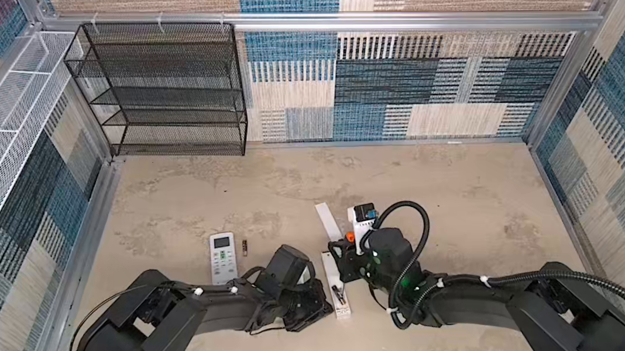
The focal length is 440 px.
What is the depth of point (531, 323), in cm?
49.3
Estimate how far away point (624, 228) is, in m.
0.94
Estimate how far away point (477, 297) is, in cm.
58.9
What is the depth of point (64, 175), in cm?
105.8
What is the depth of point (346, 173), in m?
1.19
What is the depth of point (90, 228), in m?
1.10
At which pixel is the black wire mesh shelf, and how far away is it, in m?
(154, 89), 1.129 m
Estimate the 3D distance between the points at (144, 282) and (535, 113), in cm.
113.1
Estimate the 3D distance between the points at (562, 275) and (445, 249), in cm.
51.4
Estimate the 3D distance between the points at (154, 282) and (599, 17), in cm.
104.5
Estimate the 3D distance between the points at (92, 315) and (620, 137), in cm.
104.4
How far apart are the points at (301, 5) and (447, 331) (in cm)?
75.5
